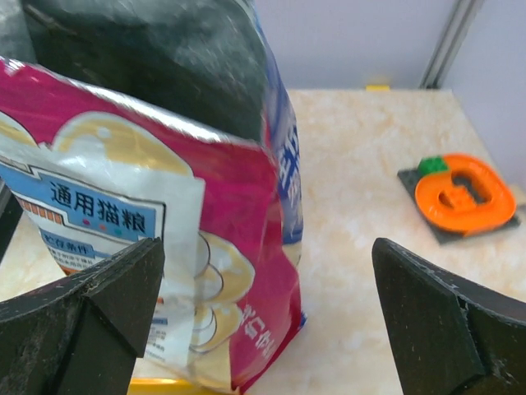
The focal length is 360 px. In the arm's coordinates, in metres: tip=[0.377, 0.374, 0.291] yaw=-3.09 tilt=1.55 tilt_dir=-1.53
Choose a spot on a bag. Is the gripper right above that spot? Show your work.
Bag: at (131, 190)
Spot straight below the gripper: (249, 350)
Gap right in the image: about -0.059 m
Gap up in the image: about 0.021 m
Image right, in the arm's axes = (cos(yaw), sin(yaw)) = (cos(-3.09), sin(-3.09)) = (-0.999, -0.052)
Image up, in the arm's axes = (-sin(yaw), cos(yaw)) = (0.052, -0.999)
Move = gap right * image right + gap up * image up = -0.059 * (-0.999, -0.052) + 0.021 * (0.052, -0.999) = (0.060, -0.018) m
Target = tip + move = (0.377, 0.374) + (0.060, -0.018) = (0.437, 0.356) m
Distance to move = sqrt(0.060^2 + (-0.018)^2) = 0.063 m
Lined up (within 0.02 m)? 0.063 >= 0.02, so no
